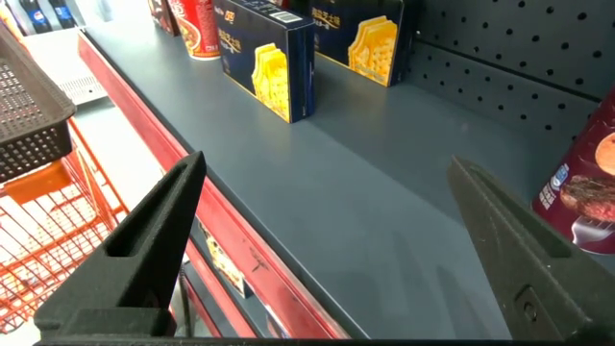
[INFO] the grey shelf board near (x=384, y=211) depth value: 28cm.
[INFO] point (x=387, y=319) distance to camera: 21cm.
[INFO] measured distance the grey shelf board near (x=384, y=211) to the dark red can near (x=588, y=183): 15cm.
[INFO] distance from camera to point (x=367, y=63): 44cm.
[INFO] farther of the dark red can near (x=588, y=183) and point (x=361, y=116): Point (x=361, y=116).
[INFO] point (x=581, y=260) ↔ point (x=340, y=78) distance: 41cm.
